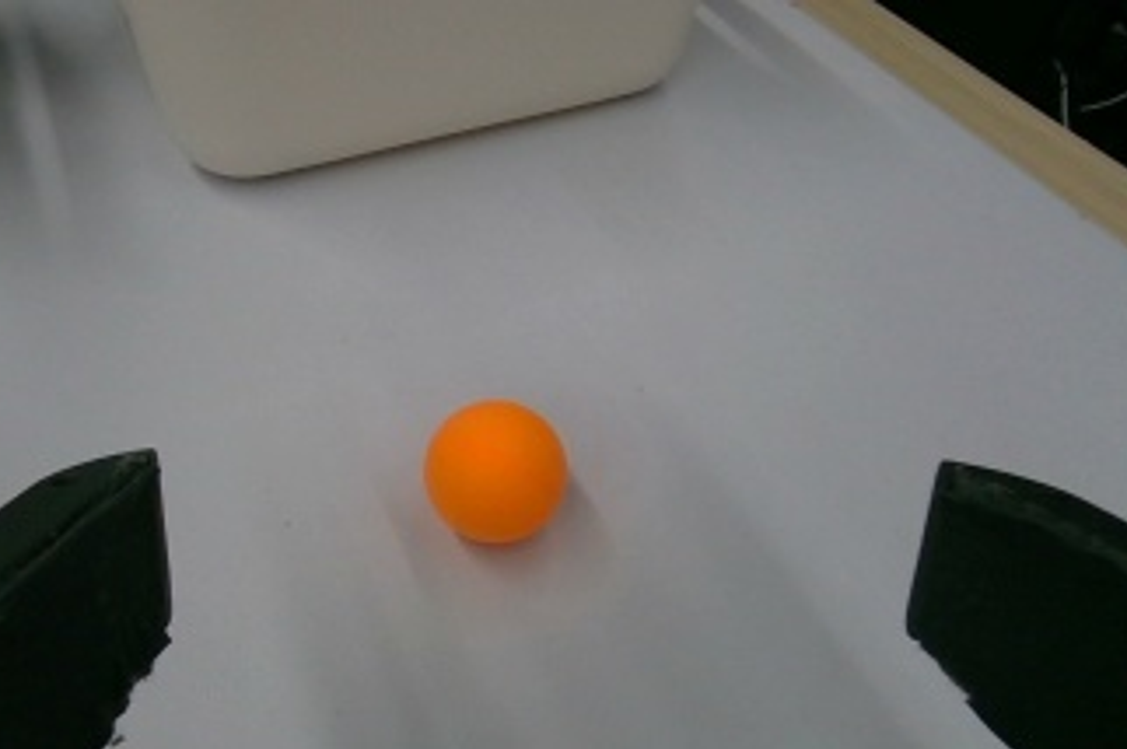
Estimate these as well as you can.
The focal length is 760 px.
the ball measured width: 3.9 cm.
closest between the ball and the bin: The ball.
